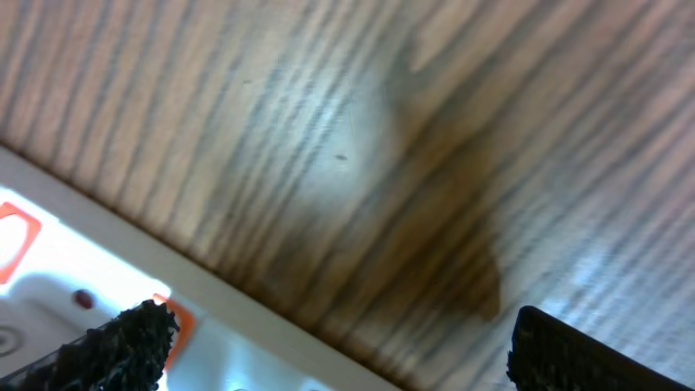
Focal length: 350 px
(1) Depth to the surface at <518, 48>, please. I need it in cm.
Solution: About 9.4 centimetres
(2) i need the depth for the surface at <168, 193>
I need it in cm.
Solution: About 11.9 centimetres
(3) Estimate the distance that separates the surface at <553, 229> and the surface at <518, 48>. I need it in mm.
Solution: About 52 millimetres
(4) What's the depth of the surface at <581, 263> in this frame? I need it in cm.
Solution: About 10.1 centimetres
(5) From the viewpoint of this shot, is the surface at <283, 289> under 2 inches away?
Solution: No
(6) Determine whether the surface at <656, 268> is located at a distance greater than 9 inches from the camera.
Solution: No
